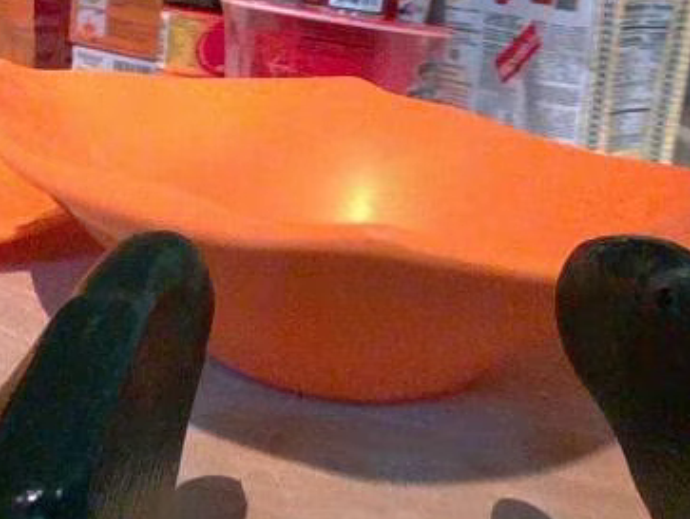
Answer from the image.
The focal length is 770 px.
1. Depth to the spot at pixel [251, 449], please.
16.0 centimetres
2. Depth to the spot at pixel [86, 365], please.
6.8 centimetres
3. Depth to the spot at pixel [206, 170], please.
24.9 centimetres
